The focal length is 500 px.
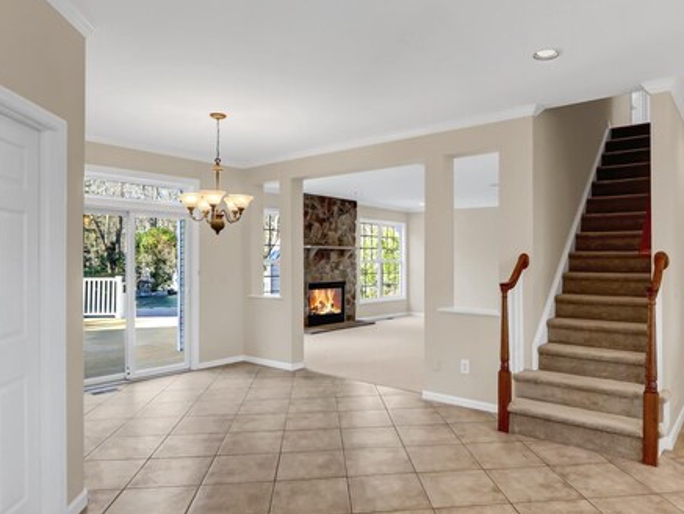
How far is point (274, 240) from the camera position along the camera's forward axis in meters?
9.51

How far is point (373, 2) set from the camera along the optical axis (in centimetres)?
250

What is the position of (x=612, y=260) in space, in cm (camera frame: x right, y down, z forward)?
(263, 4, 462)

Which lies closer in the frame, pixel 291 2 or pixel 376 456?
pixel 291 2

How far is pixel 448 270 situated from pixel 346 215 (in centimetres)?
626

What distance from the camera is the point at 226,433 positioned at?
4060mm

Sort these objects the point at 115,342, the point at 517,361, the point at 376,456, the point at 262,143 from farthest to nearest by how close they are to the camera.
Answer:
1. the point at 115,342
2. the point at 262,143
3. the point at 517,361
4. the point at 376,456

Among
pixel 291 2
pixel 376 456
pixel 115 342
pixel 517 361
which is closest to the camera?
pixel 291 2

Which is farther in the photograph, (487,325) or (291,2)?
(487,325)

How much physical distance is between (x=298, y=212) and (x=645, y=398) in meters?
4.21

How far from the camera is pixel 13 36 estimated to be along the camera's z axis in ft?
7.42

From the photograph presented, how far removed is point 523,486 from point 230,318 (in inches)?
176

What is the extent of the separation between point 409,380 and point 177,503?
3.22 metres

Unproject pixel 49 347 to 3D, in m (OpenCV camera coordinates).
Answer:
(-1.43, 0.44, 2.59)

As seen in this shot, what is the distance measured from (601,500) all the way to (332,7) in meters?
3.09

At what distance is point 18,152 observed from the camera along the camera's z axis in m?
2.44

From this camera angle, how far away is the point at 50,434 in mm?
2607

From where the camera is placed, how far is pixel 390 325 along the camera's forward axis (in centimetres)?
1048

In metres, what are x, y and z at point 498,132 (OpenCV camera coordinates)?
(1.39, -1.10, 4.31)

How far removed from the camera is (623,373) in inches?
147

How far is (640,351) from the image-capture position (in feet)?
12.5

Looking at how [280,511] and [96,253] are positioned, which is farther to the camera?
[96,253]

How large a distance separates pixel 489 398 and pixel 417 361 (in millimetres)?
2373
